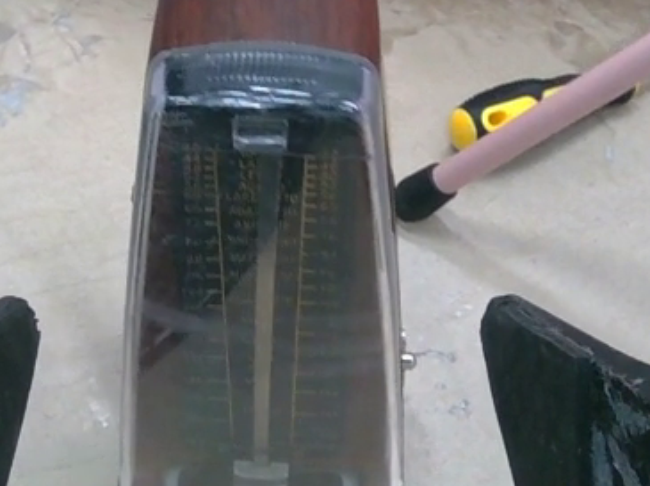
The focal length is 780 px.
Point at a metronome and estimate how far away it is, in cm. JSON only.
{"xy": [260, 383], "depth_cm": 16.2}
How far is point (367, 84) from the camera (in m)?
0.122
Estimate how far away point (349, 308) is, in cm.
14.7
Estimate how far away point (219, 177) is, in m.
0.126
